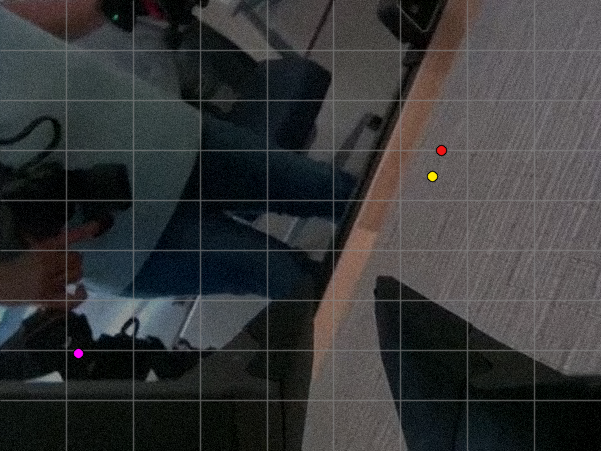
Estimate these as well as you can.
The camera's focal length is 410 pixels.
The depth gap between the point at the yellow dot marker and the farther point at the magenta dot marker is one hundred forty millimetres.
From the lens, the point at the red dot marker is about three hundred nine millimetres away.
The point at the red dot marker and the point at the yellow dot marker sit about twenty-one millimetres from each other.
